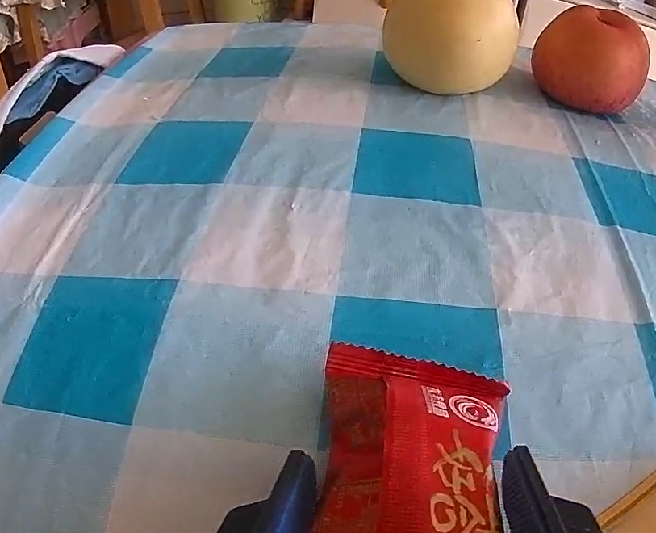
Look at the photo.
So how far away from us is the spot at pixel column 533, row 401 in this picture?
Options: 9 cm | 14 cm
14 cm
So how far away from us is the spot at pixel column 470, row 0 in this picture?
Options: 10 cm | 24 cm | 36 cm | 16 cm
24 cm
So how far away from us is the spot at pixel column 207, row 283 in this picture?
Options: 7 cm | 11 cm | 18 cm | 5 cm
18 cm
